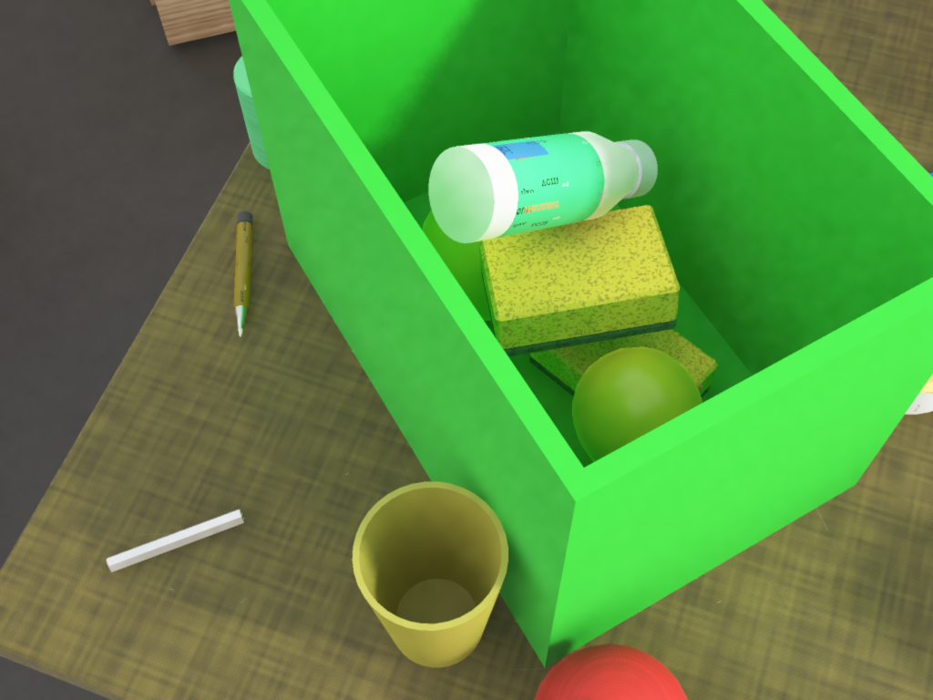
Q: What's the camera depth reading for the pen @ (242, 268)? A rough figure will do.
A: 71 centimeters.
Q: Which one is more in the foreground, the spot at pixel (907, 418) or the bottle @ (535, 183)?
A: The bottle @ (535, 183).
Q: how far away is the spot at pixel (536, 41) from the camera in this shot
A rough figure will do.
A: 69 centimeters.
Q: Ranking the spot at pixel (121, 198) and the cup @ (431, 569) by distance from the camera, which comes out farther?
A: The spot at pixel (121, 198).
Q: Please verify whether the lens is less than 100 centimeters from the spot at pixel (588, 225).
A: Yes.
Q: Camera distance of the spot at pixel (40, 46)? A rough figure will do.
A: 197 centimeters.
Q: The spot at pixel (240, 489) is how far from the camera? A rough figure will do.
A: 65 centimeters.
